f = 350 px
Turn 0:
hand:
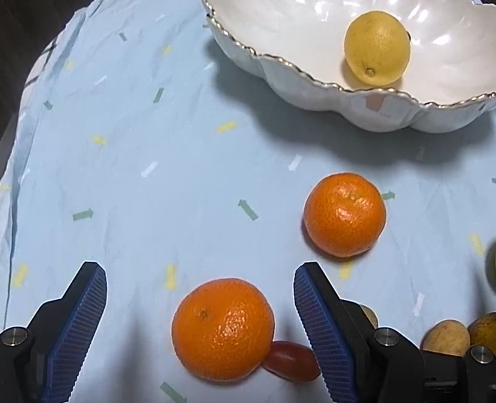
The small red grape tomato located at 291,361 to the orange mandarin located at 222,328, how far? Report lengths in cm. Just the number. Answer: 4.0
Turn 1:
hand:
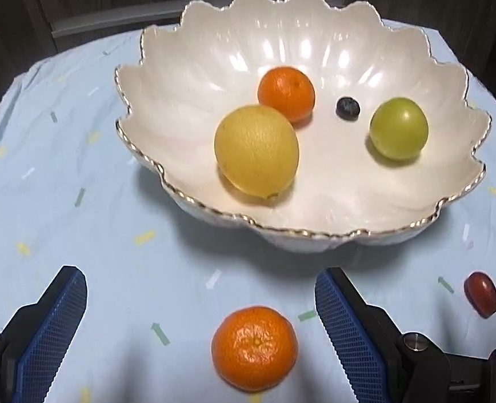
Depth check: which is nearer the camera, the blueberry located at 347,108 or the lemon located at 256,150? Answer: lemon
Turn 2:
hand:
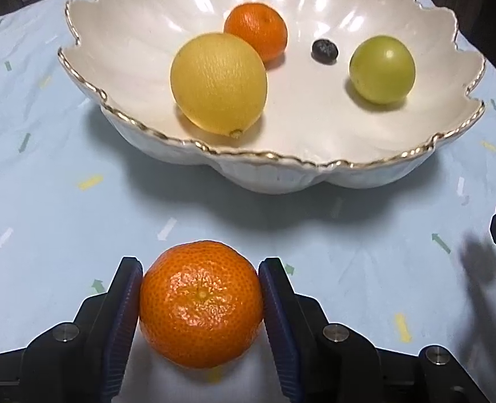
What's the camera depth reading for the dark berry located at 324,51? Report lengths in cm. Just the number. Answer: 24.7
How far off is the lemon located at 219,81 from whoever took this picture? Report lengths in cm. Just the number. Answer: 17.1
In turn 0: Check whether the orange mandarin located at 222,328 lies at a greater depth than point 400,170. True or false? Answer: false
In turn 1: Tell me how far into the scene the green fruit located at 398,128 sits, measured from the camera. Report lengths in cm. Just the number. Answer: 23.5
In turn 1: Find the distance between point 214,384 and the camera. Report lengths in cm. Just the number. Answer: 17.5
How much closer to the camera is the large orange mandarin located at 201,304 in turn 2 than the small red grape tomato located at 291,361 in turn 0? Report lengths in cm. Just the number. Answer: 4.9
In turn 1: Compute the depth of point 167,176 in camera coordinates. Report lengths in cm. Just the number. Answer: 19.2
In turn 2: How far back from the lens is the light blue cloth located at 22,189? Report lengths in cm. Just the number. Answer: 17.9
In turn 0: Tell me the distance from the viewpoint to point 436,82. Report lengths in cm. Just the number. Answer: 26.3
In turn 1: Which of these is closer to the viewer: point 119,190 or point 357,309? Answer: point 357,309
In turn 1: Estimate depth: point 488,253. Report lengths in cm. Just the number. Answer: 22.2
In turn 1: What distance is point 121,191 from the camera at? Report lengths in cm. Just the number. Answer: 24.5
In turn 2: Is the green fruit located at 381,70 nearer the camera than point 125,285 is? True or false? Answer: false
